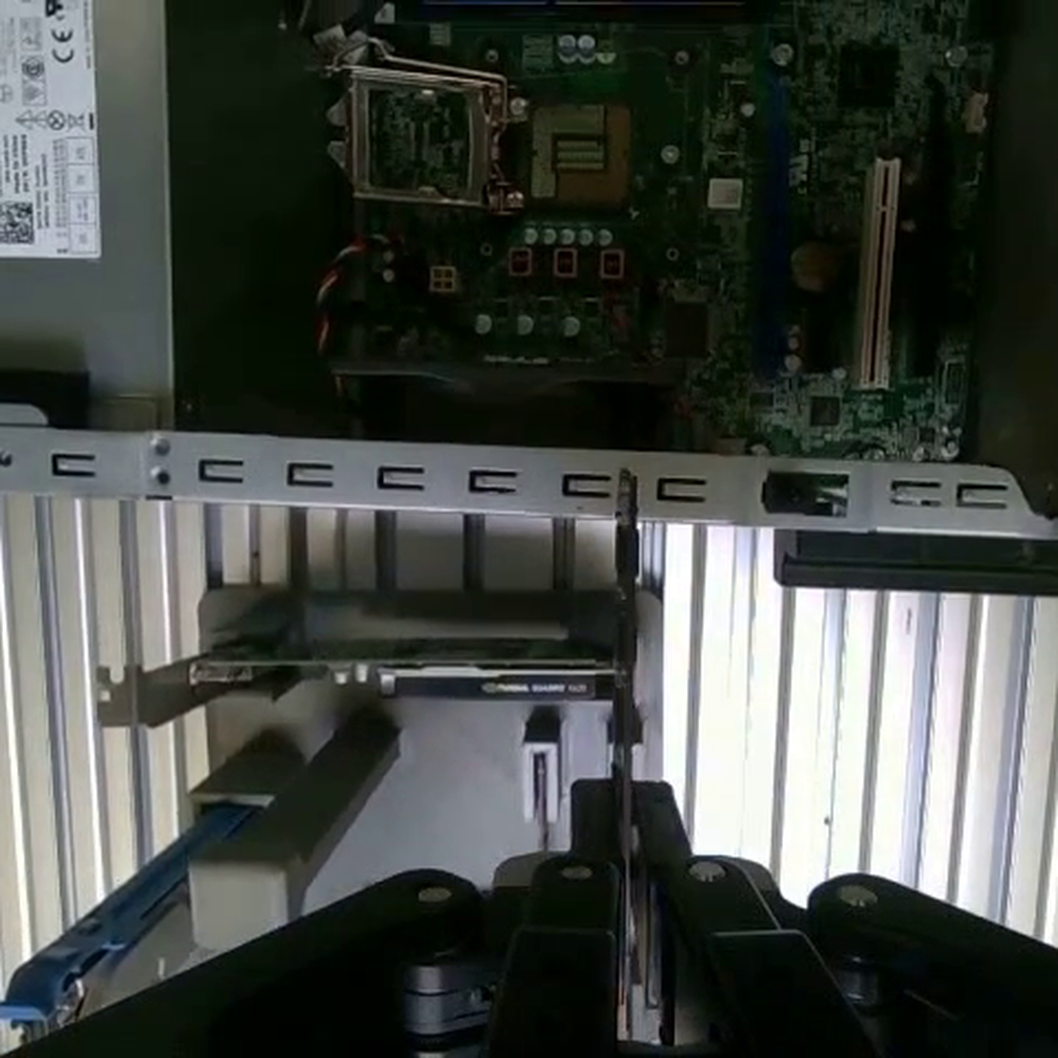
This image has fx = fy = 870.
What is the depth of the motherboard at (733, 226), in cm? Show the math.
Real size: about 24.5 cm
Edge pixels: (352, 220), (974, 230)
Apparent size = sqrt((974 - 352)^2 + (230 - 220)^2) = 622 px
Distance from the camera = focal length * real size / apparent size = 870 * 24.5 / 622 = 34.3 cm
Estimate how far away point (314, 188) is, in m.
0.313
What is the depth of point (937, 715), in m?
0.377
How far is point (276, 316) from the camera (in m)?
0.283
